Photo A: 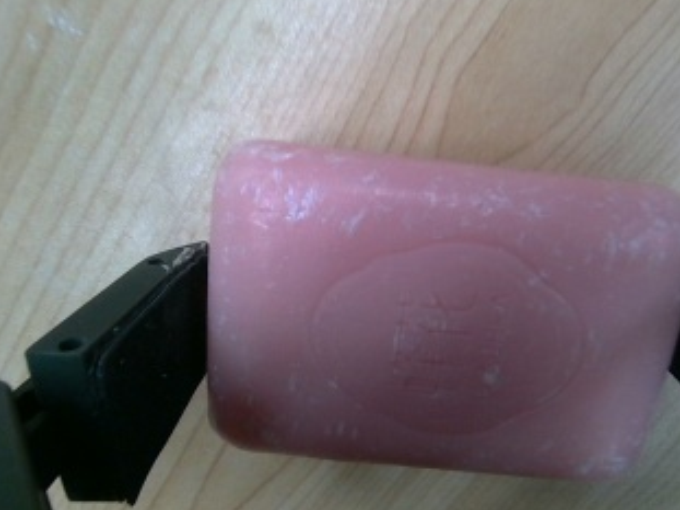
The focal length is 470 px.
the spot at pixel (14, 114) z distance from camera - 0.102 m
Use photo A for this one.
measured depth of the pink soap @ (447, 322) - 0.066 m
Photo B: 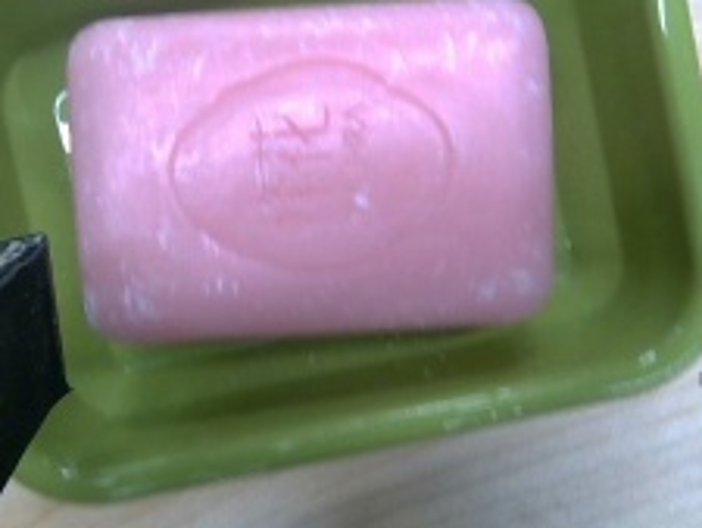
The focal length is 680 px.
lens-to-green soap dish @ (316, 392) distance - 0.123 m
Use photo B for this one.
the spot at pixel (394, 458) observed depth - 0.149 m
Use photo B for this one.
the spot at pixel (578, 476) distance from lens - 0.152 m
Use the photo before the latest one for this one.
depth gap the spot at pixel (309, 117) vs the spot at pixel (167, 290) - 0.021 m
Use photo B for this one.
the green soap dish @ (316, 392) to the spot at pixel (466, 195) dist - 0.045 m
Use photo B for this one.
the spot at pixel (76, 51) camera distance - 0.103 m
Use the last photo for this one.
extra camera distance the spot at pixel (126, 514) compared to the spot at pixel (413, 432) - 0.033 m
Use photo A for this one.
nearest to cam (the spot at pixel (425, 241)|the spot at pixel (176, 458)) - The spot at pixel (425, 241)
